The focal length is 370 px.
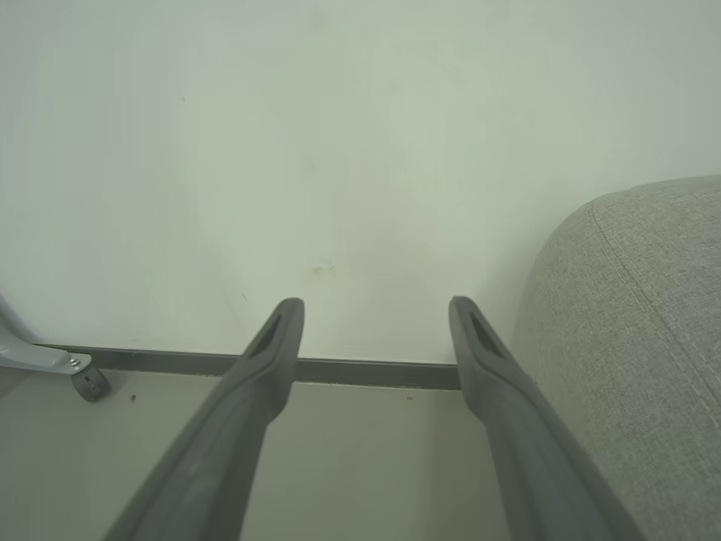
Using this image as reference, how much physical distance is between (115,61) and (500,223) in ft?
1.401

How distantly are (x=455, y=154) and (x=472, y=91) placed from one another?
0.181 feet

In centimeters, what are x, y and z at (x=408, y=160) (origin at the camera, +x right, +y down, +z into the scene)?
(4.8, -10.9, 37.3)

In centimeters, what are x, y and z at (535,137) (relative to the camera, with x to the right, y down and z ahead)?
(16.0, -12.2, 33.1)

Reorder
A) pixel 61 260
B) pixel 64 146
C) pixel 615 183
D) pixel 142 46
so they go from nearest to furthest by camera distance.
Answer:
pixel 615 183 < pixel 142 46 < pixel 64 146 < pixel 61 260

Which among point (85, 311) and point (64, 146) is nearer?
point (64, 146)

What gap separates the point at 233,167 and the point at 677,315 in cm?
41.5

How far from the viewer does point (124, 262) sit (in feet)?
1.792

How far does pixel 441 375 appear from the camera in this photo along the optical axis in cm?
50.9

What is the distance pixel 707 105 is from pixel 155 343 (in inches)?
30.00

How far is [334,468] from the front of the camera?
1.491 ft

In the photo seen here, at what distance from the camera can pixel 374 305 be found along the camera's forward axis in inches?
18.83

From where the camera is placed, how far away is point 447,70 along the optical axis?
0.325 m

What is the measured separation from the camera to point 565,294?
23.4cm

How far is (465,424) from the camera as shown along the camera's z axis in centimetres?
47.4

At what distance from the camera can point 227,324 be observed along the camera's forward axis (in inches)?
22.24

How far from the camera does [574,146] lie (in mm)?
325

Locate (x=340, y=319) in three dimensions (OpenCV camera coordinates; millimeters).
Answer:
(-26, 67, 507)

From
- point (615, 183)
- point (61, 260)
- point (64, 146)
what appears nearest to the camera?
point (615, 183)

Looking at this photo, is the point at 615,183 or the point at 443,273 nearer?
the point at 615,183

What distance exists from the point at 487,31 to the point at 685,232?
22.1cm

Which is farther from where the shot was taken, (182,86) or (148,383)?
(148,383)

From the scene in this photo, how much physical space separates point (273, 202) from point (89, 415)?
486mm
